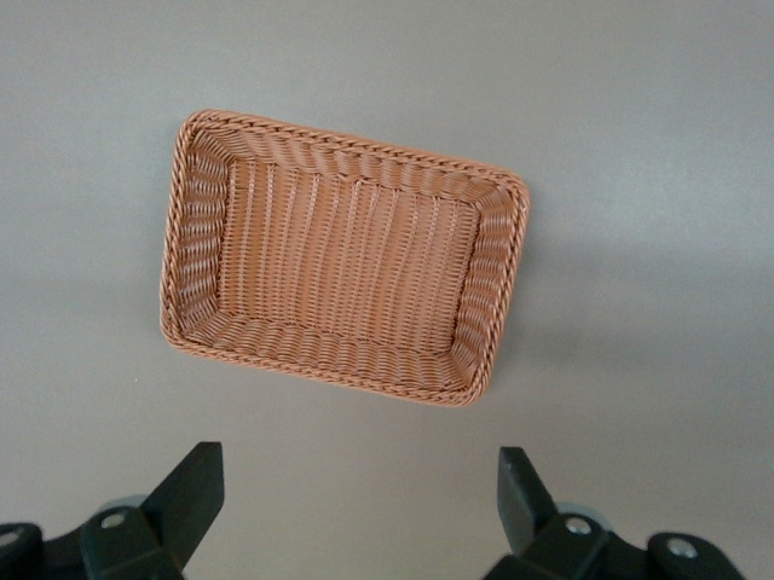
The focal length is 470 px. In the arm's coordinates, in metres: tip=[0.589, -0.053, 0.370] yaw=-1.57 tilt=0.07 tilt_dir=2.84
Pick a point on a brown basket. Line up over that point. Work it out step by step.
Brown basket: at (490, 290)
Spot straight below the gripper: (388, 299)
Offset right in the image ≈ 0.106 m
Offset up in the image ≈ 0.015 m
Image right, in the arm's axes = (cos(yaw), sin(yaw)) = (cos(-1.57), sin(-1.57)) = (0.001, -1.000)
Image up, in the arm's axes = (-sin(yaw), cos(yaw)) = (1.000, 0.001)
Move = offset right × image right + offset up × image up = 0.106 × (0.001, -1.000) + 0.015 × (1.000, 0.001) = (0.015, -0.106) m
Goal = tip + move = (0.589, -0.053) + (0.015, -0.106) = (0.604, -0.159) m
Distance to move = √(0.015² + (-0.106)²) = 0.107 m
Lined up already (within 0.02 m)? 0.107 ≥ 0.02, so no
